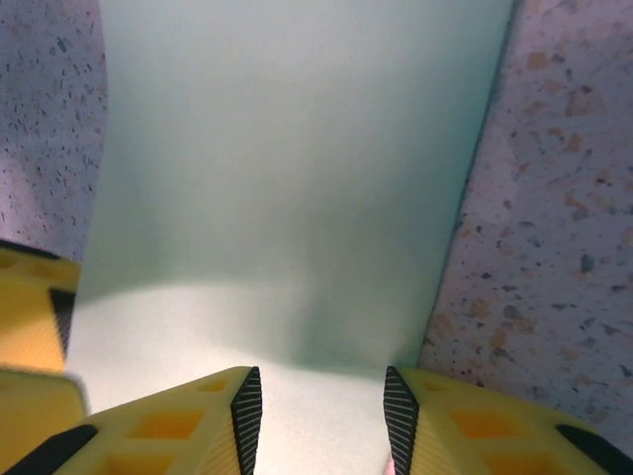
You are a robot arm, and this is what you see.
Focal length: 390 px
**I need the offset from my fingertips to the pale mint-green paper at (291,141) along my own left/right, up/down and forward/back axes.**
That's 0.008m left, 0.054m up and 0.021m forward.

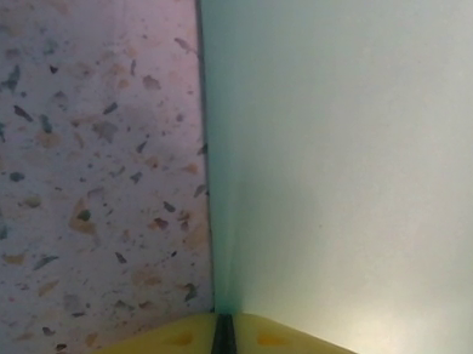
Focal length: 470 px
**I need the offset from my fingertips to the pale mint-green paper at (405,23) along my own left/right, up/down and forward/back axes.**
That's 0.033m right, 0.056m up and 0.022m forward.

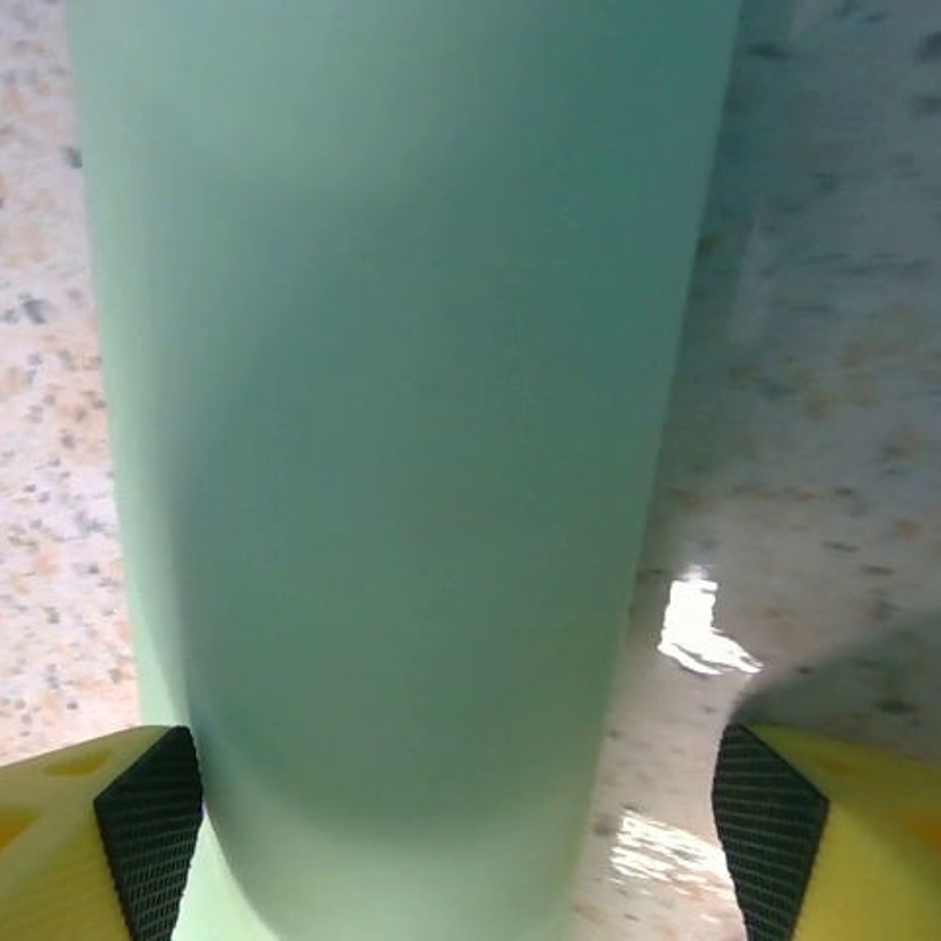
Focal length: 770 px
**I need the offset from my fingertips to the mint-green paper at (393,226) along my own left/right, up/down and forward/back axes.**
That's 0.006m left, 0.062m up and 0.005m forward.

